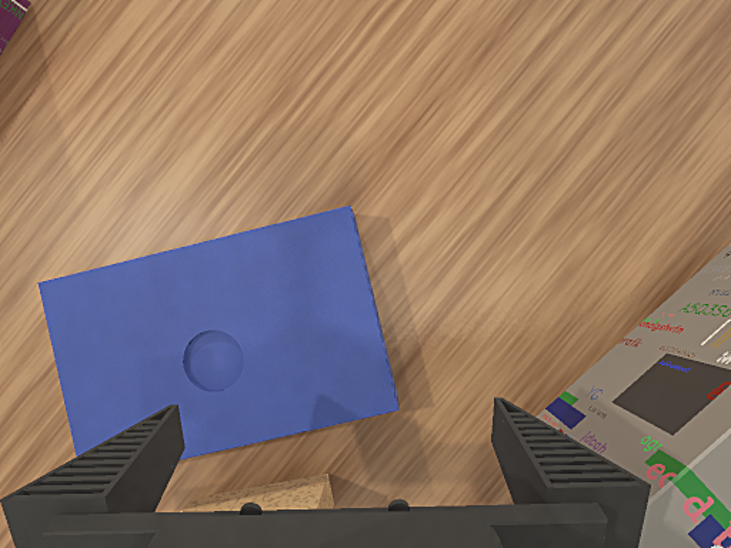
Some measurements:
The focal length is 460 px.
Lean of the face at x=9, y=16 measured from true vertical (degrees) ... 0°
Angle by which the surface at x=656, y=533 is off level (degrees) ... 0°
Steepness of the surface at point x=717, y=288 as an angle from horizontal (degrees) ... 90°
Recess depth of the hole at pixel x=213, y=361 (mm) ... 3 millimetres
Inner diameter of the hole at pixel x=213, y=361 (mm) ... 29 millimetres
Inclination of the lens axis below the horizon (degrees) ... 87°
